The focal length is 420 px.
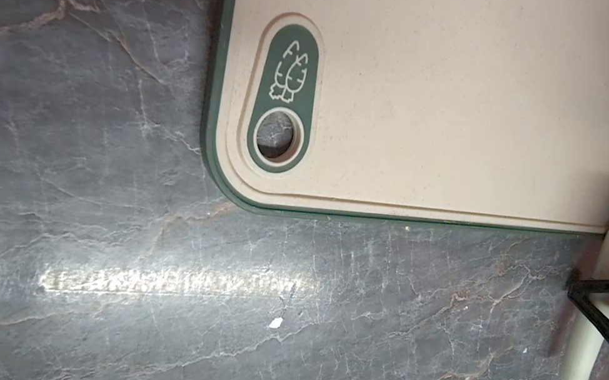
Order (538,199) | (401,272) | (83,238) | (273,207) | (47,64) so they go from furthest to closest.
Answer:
(538,199)
(401,272)
(273,207)
(83,238)
(47,64)

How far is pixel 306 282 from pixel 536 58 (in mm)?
195

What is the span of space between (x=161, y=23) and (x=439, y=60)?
0.148m

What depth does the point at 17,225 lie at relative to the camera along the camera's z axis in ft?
0.565

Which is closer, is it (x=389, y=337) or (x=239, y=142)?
(x=239, y=142)

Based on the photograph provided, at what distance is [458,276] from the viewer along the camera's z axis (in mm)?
306

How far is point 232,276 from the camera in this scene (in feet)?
0.736

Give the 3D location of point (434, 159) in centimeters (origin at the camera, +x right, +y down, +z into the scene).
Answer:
(7.7, -1.6, 25.8)

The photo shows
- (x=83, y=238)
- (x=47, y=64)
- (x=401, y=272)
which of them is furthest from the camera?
(x=401, y=272)

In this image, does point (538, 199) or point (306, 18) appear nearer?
point (306, 18)

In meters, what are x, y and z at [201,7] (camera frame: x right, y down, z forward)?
(-0.046, -0.074, 0.185)

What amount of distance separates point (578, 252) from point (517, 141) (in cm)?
14.5

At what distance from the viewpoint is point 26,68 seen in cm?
16.2

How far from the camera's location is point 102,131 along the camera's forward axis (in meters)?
0.179

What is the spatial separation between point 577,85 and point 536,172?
60 millimetres

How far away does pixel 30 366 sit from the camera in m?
0.188

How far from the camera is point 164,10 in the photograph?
0.587 ft

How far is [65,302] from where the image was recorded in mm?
189

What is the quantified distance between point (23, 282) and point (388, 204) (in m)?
0.190

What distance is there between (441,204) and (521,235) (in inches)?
3.88

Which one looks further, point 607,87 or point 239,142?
point 607,87

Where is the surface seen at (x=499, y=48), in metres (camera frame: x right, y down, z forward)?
(0.115, -0.078, 0.259)

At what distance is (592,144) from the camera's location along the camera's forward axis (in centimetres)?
32.4
